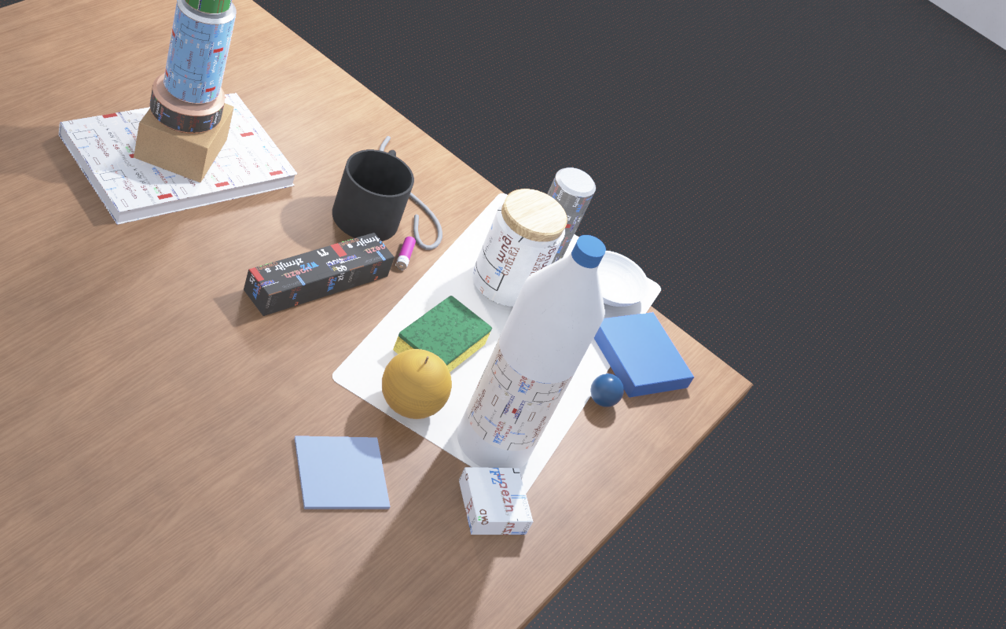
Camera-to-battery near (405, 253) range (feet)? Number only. 5.4
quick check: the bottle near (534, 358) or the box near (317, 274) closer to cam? bottle
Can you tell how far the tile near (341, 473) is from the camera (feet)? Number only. 4.5
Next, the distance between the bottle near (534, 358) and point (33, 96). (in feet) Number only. 2.5
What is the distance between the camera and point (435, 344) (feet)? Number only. 5.0
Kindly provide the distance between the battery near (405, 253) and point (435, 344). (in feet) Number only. 0.5
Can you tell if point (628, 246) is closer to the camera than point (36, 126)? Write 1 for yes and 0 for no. 0
